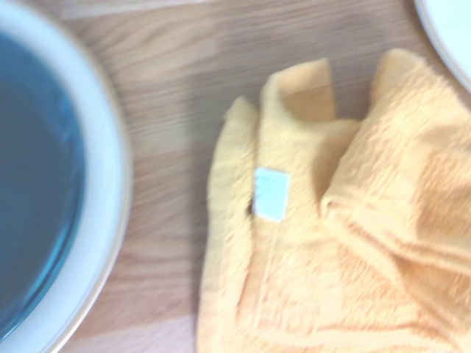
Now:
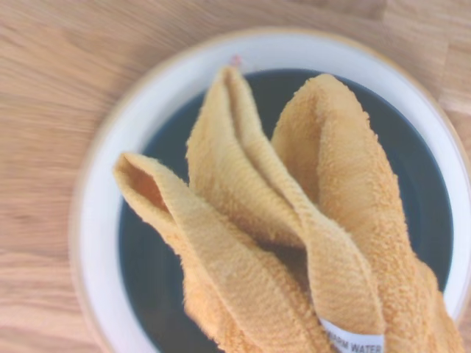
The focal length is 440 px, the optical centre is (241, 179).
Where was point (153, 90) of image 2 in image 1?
out of view
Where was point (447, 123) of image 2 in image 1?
[51, 23]
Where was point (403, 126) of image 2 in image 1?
[10, 42]
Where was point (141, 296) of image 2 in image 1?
out of view
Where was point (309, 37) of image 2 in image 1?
out of view
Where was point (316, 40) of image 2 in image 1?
out of view
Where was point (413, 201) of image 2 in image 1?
[51, 112]
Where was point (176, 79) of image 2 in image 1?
out of view
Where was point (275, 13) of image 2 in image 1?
out of view
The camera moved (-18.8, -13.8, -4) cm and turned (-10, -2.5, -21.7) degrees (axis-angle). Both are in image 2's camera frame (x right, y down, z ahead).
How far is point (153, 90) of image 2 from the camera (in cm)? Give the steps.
Same point in image 1: out of view, so can't triangulate
Depth by eye: about 28.3 cm
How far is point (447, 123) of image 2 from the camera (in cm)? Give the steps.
Same point in image 1: (51, 23)
Lens distortion: small
Corrected for the turn = (51, 23) rotated by (10, 2.5, 21.7) degrees = (147, -128)
Disparity in x = 147 - 447 = -300 px
Pixels from centre = 147 - 241 = -94 px
Depth = (focal length * move right - pixels from centre * move ahead) / disparity = (440 * (-18.8) - (-94) * (-4)) / (-300) = (-8272 - 376) / (-300) = -8648 / (-300) = 28.8 cm
